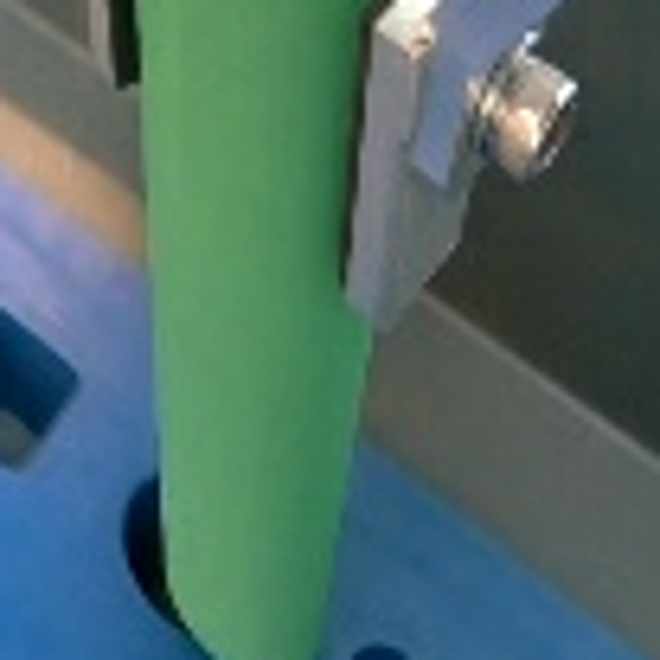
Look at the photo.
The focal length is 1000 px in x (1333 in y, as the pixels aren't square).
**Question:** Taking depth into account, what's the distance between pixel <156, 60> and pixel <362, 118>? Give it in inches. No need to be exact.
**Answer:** 1 inch

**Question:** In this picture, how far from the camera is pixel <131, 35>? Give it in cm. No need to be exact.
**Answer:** 14 centimeters

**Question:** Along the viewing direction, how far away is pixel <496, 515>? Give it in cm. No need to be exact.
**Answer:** 32 centimeters

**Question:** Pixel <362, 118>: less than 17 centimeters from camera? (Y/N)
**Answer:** Y

